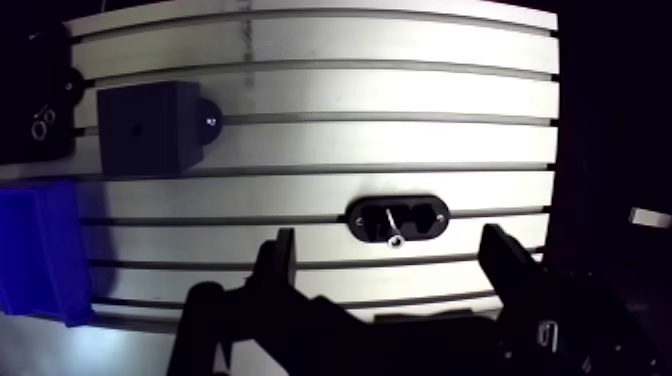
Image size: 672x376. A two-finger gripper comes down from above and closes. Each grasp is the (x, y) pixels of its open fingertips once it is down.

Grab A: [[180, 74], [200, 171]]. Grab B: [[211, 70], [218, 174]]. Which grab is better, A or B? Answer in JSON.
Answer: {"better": "A", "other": "misses"}

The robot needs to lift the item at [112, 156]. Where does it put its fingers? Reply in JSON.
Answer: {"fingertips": [[159, 75], [166, 177]]}

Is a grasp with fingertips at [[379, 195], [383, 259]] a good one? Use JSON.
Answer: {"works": true}

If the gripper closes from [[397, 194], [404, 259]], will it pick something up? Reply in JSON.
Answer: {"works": true}

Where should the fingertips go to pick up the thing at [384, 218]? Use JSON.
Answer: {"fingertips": [[416, 174], [419, 257]]}

